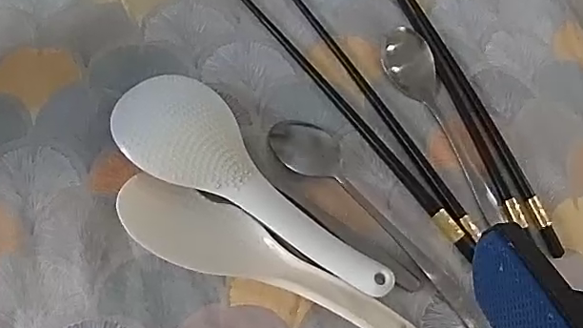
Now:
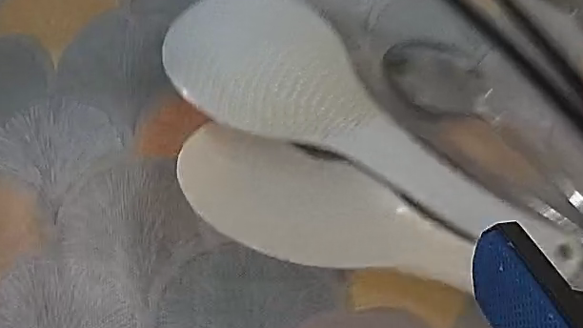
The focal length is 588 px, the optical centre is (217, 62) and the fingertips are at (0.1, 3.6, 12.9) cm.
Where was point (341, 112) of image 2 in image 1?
[231, 170]
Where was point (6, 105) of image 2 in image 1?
out of view
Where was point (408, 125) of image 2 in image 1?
[278, 183]
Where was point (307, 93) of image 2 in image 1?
[208, 156]
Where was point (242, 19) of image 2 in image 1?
[167, 99]
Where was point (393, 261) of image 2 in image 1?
[260, 275]
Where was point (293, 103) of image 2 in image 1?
[198, 163]
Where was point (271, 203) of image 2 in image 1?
[179, 230]
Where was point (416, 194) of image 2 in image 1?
[279, 232]
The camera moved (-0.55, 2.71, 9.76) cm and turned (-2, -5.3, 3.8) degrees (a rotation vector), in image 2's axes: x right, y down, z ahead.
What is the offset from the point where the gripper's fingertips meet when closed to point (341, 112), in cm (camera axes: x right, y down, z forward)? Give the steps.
Same point in image 1: (231, 170)
Lens distortion: small
Corrected for the turn = (231, 170) rotated by (2, 5.3, -3.8) degrees = (292, 147)
Shift in x = 292 − 341 = -49 px
Pixels from centre = 292 − 217 = 75 px
Depth = (focal length × move right − pixels from centre × move ahead) / shift = (588 × (-0.55) − 75 × 9.76) / (-49) = (-323.4 − 732) / (-49) = -1055.4 / (-49) = 21.5 cm
Right of the camera = (x − centre x) × depth / focal length = (341 − 217) × 21.5 / 588 = 4.5 cm
Down from the camera = (y − centre y) × depth / focal length = (112 − 62) × 21.5 / 588 = 1.8 cm
Offset = (right, down, depth) − fingertips = (4.5, 1.8, 21.5) − (0.1, 3.6, 12.9) = (4.4, -1.8, 8.6) cm
Between the fingers? no
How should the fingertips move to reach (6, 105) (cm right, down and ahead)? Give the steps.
Same point in image 1: out of view, so can't triangulate
Estimated depth ≈ 23.1 cm
Right of the camera ≈ -8.7 cm
Down from the camera ≈ 1.8 cm
Offset = (right, down, depth) − fingertips = (-8.7, 1.8, 23.1) − (0.1, 3.6, 12.9) = (-8.8, -1.8, 10.2) cm
Between the fingers? no
